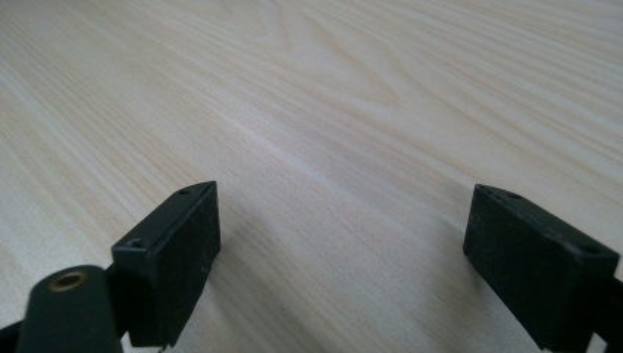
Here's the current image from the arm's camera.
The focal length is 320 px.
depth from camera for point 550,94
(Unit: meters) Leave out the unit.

0.134

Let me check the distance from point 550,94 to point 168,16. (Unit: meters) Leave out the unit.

0.181

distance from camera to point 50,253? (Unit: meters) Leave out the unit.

0.102

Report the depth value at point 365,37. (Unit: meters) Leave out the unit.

0.152

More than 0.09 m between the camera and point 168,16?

Yes.

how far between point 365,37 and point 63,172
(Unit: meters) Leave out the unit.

0.138

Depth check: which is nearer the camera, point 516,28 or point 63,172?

point 63,172

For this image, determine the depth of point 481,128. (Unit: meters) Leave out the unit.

0.125

